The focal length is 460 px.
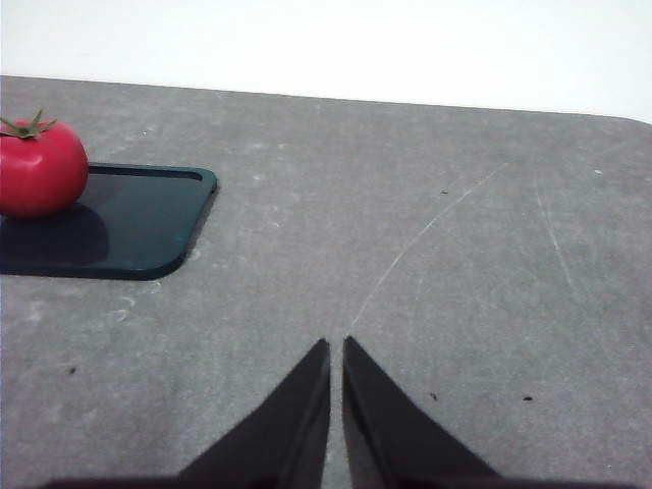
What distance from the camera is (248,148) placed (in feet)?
1.695

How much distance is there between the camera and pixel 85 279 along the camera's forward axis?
1.028 ft

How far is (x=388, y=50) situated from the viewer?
64.2 centimetres

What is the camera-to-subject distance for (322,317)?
0.982ft

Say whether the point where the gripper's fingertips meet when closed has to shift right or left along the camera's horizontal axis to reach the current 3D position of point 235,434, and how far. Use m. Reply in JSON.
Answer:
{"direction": "left", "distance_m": 0.017}

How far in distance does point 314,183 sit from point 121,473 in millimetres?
308

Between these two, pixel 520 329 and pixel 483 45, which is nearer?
pixel 520 329

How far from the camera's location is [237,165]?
0.477m

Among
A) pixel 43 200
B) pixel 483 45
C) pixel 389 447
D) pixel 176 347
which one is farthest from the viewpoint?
pixel 483 45

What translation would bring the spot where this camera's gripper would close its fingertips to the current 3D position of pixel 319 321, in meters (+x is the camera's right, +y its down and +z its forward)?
(-0.010, 0.021, 0.173)

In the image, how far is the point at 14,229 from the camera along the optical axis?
34.7cm

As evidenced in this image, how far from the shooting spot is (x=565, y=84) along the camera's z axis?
0.663 m

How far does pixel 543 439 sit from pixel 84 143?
497 mm

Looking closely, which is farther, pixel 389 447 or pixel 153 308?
pixel 153 308

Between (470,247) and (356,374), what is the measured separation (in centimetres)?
30.3

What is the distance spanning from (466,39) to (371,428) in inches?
25.86

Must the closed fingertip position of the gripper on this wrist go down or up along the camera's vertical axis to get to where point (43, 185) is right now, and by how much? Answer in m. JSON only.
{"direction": "up", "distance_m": 0.071}

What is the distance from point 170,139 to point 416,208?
11.36 inches

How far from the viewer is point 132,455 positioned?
214 millimetres

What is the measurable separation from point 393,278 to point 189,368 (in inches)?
6.11

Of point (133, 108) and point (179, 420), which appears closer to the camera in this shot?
point (179, 420)

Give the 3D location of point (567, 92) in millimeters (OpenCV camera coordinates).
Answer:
(339, -219, 670)

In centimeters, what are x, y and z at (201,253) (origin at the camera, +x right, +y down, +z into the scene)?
(-10.0, 0.7, 34.7)

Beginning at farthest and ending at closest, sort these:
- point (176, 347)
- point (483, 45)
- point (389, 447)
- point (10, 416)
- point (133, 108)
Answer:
1. point (483, 45)
2. point (133, 108)
3. point (176, 347)
4. point (10, 416)
5. point (389, 447)

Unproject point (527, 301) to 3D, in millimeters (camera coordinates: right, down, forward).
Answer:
(138, 41, 329)

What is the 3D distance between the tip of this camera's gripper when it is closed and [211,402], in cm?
14.5

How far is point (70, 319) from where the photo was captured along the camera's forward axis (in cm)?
28.2
